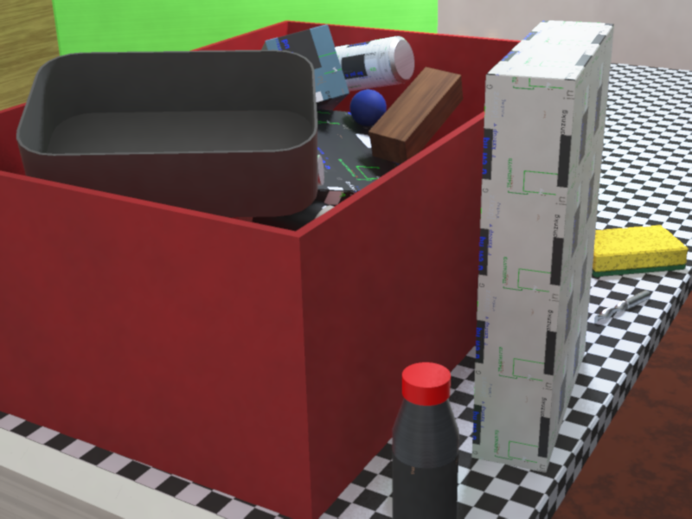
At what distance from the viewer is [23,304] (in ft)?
2.482

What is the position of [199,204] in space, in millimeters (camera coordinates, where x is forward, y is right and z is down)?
(795, -120, -45)

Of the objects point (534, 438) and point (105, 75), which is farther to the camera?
point (105, 75)

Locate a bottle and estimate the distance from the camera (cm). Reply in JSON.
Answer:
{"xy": [425, 446], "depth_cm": 60.2}

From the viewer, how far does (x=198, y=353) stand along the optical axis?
67.7 cm

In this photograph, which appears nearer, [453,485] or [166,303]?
[453,485]

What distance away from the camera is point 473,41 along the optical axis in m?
1.125

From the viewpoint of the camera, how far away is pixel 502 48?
111.0cm

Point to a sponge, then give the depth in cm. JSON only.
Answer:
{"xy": [637, 251], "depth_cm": 103.7}

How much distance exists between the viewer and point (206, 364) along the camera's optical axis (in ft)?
2.222

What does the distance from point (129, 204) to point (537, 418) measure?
1.088 ft

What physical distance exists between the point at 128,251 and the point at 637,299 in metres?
0.536

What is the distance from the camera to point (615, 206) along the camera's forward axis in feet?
4.034

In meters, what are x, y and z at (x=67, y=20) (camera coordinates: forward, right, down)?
(1.296, -0.372, -0.319)

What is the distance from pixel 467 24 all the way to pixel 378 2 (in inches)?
93.70

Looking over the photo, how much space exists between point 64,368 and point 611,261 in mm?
580

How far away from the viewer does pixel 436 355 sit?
83.0 cm

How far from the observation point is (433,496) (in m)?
0.617

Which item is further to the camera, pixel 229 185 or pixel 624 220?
pixel 624 220
